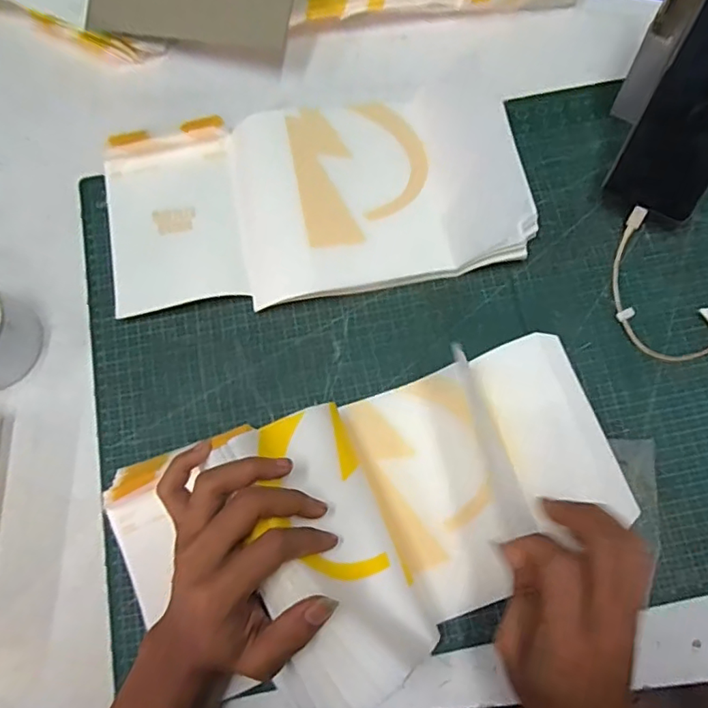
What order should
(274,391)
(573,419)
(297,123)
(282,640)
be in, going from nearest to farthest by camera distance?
(282,640), (573,419), (274,391), (297,123)

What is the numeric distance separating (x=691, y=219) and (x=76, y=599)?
0.587 m

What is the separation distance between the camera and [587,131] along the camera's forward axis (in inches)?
19.39

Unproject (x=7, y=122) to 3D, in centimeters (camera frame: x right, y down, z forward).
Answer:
(-31.0, -20.6, 54.8)

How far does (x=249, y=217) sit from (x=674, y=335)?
366 millimetres

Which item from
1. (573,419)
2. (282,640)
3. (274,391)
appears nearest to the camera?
(282,640)

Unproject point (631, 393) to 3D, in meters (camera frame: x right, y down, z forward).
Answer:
(0.221, 0.032, 0.404)

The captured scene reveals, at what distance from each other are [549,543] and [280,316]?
0.918 ft

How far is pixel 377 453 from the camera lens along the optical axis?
1.323ft

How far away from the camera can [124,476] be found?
0.404 m

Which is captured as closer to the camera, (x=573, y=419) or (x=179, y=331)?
(x=573, y=419)

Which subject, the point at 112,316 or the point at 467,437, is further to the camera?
the point at 112,316

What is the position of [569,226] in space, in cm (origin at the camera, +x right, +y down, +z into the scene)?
(18.8, -10.9, 45.9)

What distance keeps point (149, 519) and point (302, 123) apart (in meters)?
0.351

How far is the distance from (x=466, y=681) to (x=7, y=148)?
59.7cm

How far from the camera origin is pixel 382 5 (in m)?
0.536

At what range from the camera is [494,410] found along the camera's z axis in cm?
38.7

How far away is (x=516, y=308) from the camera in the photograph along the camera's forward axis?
17.25 inches

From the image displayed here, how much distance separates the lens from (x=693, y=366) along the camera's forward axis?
40.6cm

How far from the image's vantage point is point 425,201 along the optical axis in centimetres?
47.1

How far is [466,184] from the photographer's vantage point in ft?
1.538

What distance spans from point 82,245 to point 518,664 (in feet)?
1.558
